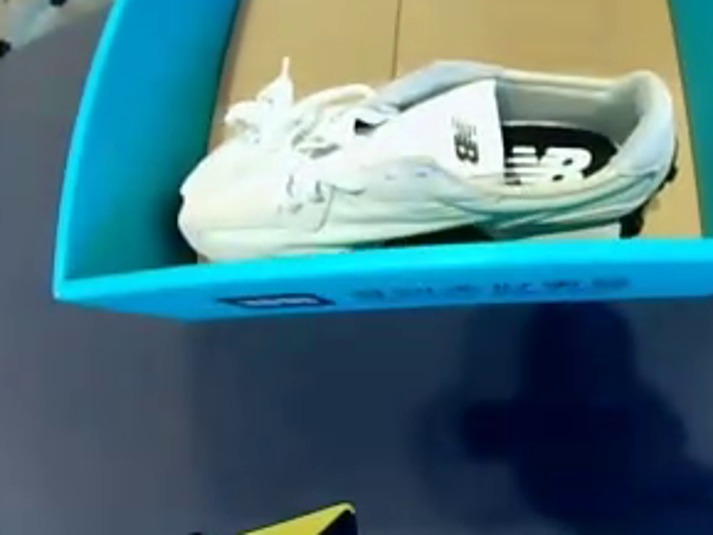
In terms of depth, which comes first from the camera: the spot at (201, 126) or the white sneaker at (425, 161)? The white sneaker at (425, 161), I think.
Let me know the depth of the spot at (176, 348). Roughly 37.4 cm from the viewpoint.
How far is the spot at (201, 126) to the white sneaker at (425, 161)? Looks like 22.7 cm.
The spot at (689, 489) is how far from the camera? About 26.2 cm.
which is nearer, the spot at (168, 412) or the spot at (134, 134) Going with the spot at (134, 134).
